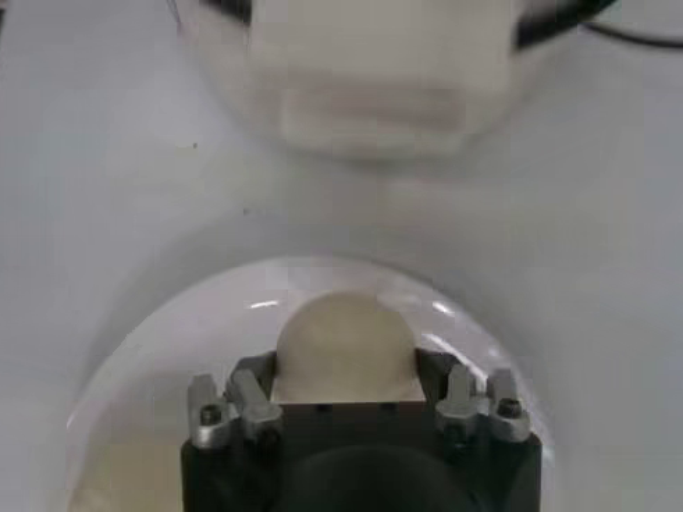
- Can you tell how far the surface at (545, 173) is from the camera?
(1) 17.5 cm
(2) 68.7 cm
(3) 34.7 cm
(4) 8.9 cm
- 3
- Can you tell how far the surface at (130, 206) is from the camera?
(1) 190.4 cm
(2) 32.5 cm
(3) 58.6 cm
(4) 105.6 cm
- 2
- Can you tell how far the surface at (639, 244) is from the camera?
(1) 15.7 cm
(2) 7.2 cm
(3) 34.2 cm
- 3
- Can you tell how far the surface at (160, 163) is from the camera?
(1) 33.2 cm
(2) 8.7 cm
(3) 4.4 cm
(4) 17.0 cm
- 1
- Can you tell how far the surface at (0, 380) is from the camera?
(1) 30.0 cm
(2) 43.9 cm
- 1
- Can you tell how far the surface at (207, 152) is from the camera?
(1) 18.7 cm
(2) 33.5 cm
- 2
